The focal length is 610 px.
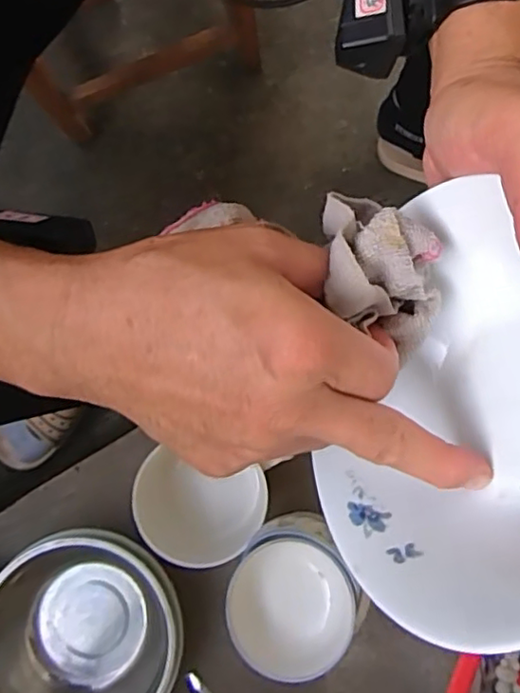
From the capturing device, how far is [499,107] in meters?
0.206

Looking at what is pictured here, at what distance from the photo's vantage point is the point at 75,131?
785 mm

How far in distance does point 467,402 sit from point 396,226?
0.321 ft

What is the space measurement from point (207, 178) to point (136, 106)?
0.157m

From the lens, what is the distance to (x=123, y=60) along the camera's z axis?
0.819 m

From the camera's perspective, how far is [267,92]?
822 mm

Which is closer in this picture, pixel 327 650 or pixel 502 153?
pixel 502 153

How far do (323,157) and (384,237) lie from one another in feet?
2.013

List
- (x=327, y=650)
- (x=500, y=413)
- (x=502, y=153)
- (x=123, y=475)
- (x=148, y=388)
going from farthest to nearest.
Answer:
(x=123, y=475), (x=327, y=650), (x=500, y=413), (x=148, y=388), (x=502, y=153)

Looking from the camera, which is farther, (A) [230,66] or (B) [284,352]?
(A) [230,66]

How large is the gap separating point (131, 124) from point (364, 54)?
2.071 feet

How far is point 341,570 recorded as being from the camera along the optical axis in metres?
0.561

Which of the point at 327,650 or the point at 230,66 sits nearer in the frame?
the point at 327,650

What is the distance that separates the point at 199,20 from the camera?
810mm

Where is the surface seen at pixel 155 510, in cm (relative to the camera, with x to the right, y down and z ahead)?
(-11.2, 17.4, 68.7)

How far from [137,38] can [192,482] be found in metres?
0.622

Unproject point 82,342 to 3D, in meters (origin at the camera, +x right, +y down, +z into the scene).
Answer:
(-0.066, -0.002, 0.232)

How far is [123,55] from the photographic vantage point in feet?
2.694

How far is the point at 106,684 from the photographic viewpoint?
0.635 metres

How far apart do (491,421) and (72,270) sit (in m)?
0.192

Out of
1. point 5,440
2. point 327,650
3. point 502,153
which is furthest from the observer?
point 5,440

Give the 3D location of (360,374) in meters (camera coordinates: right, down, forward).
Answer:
(0.039, 0.011, 0.241)

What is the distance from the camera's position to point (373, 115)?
80.1 cm
